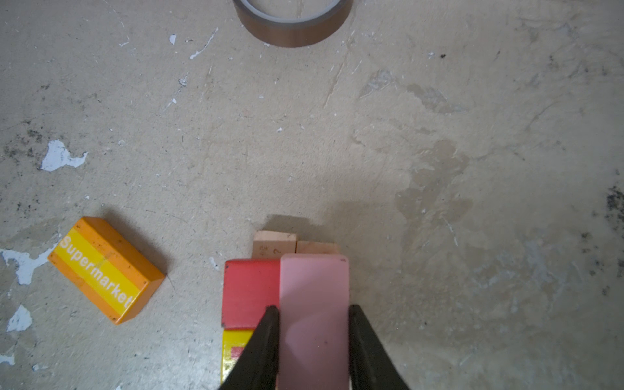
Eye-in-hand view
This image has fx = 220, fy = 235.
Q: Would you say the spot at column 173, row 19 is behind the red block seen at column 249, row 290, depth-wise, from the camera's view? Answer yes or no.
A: yes
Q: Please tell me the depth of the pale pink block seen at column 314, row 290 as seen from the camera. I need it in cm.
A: 8.8 cm
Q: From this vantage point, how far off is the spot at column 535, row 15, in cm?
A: 16.3 cm
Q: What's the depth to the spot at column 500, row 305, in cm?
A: 13.2 cm
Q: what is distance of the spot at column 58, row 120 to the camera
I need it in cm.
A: 15.5 cm
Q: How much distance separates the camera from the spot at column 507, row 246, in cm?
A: 13.7 cm
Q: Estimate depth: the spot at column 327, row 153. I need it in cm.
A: 14.8 cm
